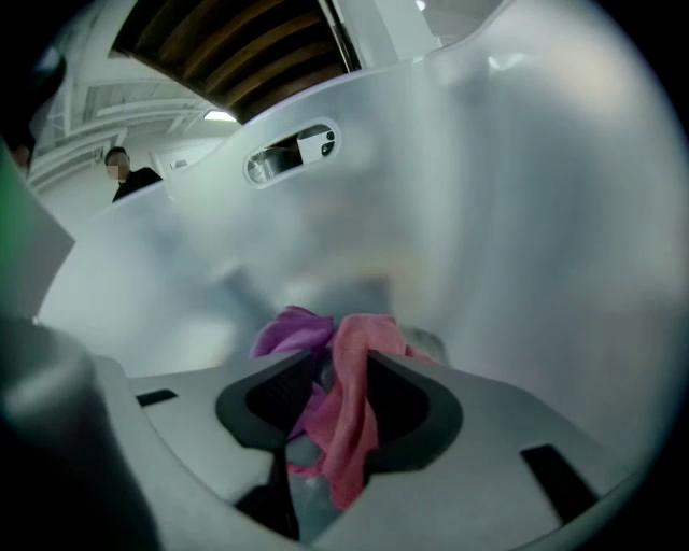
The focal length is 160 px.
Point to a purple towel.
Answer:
(287, 333)

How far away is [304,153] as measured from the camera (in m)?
0.914

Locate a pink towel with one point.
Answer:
[347, 421]

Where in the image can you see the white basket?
[474, 195]
